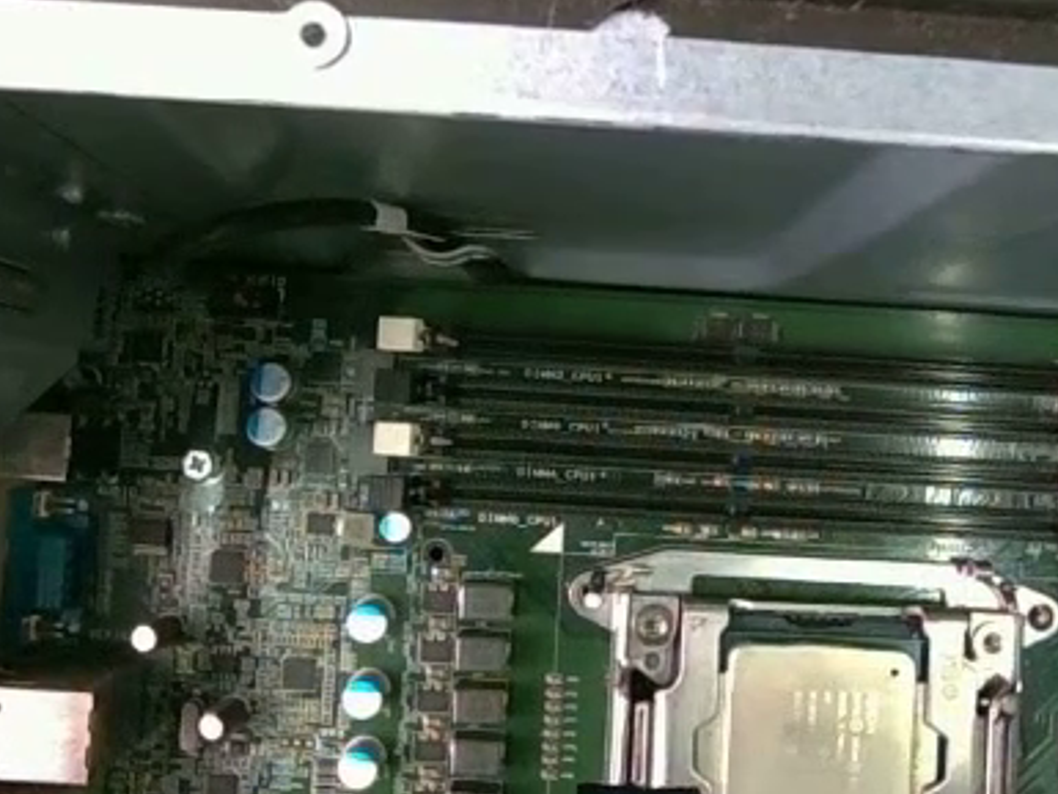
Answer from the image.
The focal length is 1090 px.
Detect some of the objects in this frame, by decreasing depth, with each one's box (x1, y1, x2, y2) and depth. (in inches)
1. blue silver capacitor: [247, 360, 294, 404]; 8.5 in
2. blue silver capacitor: [245, 407, 289, 451]; 8.5 in
3. blue silver capacitor: [376, 511, 412, 547]; 8.5 in
4. blue silver capacitor: [344, 596, 393, 646]; 8.5 in
5. blue silver capacitor: [341, 670, 390, 723]; 8.4 in
6. blue silver capacitor: [335, 736, 385, 794]; 8.4 in

